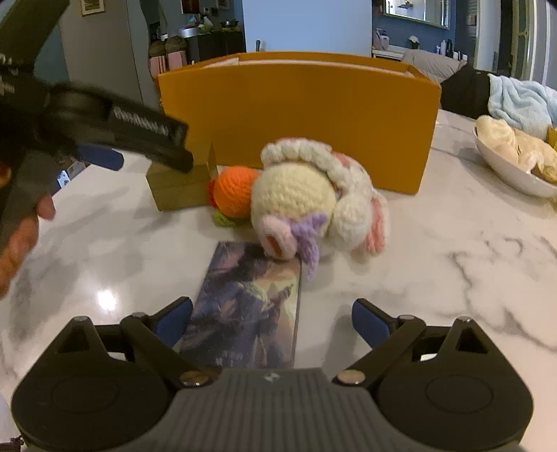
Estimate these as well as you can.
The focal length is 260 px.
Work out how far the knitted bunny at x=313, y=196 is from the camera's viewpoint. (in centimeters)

From the lens, the knitted bunny at x=313, y=196 is about 14.7 centimeters away.

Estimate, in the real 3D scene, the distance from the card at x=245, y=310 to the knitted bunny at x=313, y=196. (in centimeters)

The distance of the card at x=245, y=310 from the knitted bunny at x=313, y=196 is about 7.1 centimeters.

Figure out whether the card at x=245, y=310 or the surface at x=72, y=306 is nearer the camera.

Of the two, the surface at x=72, y=306 and the card at x=245, y=310, the one nearest the camera is the card at x=245, y=310.

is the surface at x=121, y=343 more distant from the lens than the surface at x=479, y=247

No

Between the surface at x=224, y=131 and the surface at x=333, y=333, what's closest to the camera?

The surface at x=224, y=131 and the surface at x=333, y=333 differ in depth, and the closer of them is the surface at x=333, y=333.

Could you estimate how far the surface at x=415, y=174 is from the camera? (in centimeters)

Looking through the camera, the surface at x=415, y=174 is about 23.9 centimeters away.

